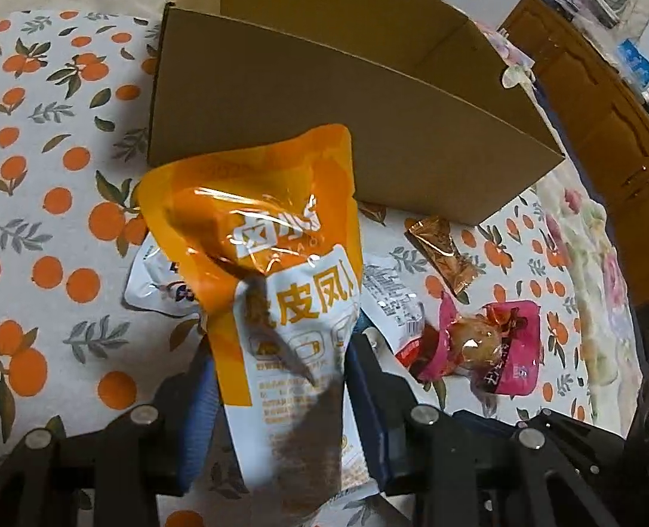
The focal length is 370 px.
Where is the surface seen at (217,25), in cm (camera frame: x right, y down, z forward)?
(-4.7, -10.9, 13.7)

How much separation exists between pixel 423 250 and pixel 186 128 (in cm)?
20.8

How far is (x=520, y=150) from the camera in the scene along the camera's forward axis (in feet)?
0.782

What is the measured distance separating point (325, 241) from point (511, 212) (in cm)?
38.5

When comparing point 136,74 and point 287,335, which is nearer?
point 287,335

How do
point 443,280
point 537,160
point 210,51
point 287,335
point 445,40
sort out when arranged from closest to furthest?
point 287,335 → point 210,51 → point 537,160 → point 443,280 → point 445,40

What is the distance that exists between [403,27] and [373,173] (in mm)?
247

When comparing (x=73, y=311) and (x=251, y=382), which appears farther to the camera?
(x=73, y=311)

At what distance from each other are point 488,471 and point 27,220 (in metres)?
0.252

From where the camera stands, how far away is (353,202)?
0.117 meters

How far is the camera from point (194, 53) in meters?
0.150

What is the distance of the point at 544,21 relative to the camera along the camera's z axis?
128.5 cm

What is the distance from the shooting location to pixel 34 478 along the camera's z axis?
4.7cm

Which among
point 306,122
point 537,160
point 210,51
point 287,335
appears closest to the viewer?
point 287,335

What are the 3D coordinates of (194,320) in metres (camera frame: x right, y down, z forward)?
(-0.073, 0.033, 0.197)

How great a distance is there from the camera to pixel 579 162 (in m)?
0.779

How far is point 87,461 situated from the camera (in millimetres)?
58

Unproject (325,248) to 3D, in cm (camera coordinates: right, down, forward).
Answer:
(0.0, -0.4, 10.2)

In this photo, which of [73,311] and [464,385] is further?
[464,385]

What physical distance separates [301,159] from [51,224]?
17.9 cm

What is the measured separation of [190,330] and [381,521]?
0.555ft

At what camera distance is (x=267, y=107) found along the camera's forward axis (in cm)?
19.0

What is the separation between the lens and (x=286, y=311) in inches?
3.77
